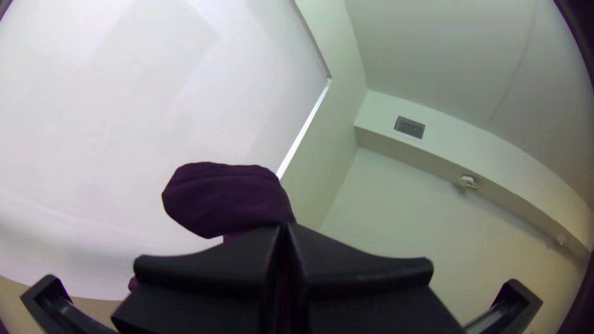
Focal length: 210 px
Operator: what depth is the point at column 388, row 199 at
Measure in metres.
Robot: 1.8
Operator: what depth is the point at column 320, row 161 at
Measure in metres.
Robot: 1.4
Operator: what depth is the point at column 419, row 19 at
Measure in metres.
Robot: 0.8
Operator: what depth is the point at column 148, row 36 at
Measure in metres.
Robot: 0.4
Operator: what depth is the point at column 444, row 125 at
Measure in metres.
Robot: 1.4
Operator: what depth is the point at column 403, row 237 at
Measure in metres.
Robot: 1.7
